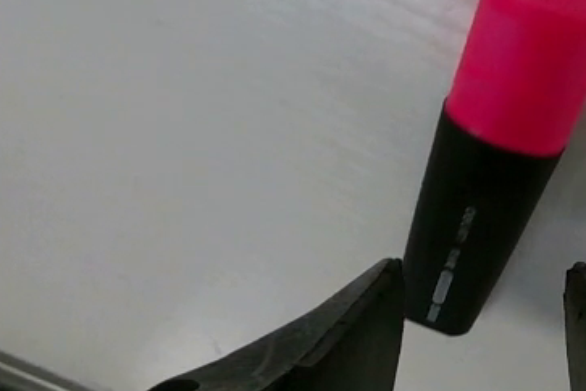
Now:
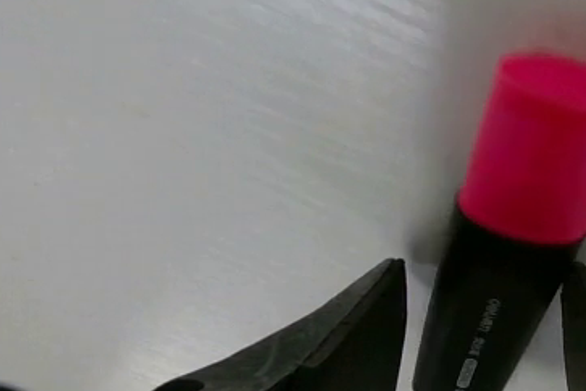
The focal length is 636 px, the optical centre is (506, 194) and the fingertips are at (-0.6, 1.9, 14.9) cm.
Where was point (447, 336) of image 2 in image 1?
[428, 249]
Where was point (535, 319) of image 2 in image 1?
[514, 235]
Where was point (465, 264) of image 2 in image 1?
[449, 171]
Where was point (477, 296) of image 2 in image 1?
[457, 206]
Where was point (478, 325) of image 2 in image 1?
[455, 235]
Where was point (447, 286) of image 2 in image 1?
[432, 196]
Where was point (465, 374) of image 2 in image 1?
[441, 288]
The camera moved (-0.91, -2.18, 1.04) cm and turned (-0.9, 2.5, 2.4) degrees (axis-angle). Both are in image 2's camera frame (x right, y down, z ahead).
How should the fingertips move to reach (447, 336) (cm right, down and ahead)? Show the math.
Same point in image 1: (428, 249)
Lens distortion: small
Without the rotation = (428, 249) rotated by (0.9, -2.5, -2.4) degrees = (402, 243)
Shift in y = 243 − 336 = -93 px
Pixels from centre = 243 − 194 = 49 px
Depth = (focal length × move down − pixels from centre × move ahead) ÷ shift = (636 × (-2.18) − 49 × 1.04) ÷ (-93) = (-1386.48 − 50.96) ÷ (-93) = -1437.44 ÷ (-93) = 15.5 cm
Right of the camera = (x − centre x) × depth ÷ focal length = (447 − 506) × 15.5 ÷ 636 = -1.4 cm
Down from the camera = (y − centre y) × depth ÷ focal length = (336 − 194) × 15.5 ÷ 636 = 3.5 cm
From the fingertips = (right, down, depth) − fingertips = (-1.4, 3.5, 15.5) − (-0.6, 1.9, 14.9) = (-0.8, 1.6, 0.6) cm
Between the fingers? maybe
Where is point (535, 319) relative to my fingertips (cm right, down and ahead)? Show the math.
Same point in image 1: (514, 235)
Lens distortion: small
Without the rotation = (514, 235) rotated by (0.9, -2.5, -2.4) degrees = (488, 225)
Shift in y = 225 − 319 = -94 px
Pixels from centre = 225 − 194 = 31 px
Depth = (focal length × move down − pixels from centre × move ahead) ÷ shift = (636 × (-2.18) − 31 × 1.04) ÷ (-94) = (-1386.48 − 32.24) ÷ (-94) = -1418.72 ÷ (-94) = 15.1 cm
Right of the camera = (x − centre x) × depth ÷ focal length = (535 − 506) × 15.1 ÷ 636 = 0.7 cm
Down from the camera = (y − centre y) × depth ÷ focal length = (319 − 194) × 15.1 ÷ 636 = 3.0 cm
From the fingertips = (right, down, depth) − fingertips = (0.7, 3.0, 15.1) − (-0.6, 1.9, 14.9) = (1.3, 1.1, 0.2) cm
Between the fingers? yes
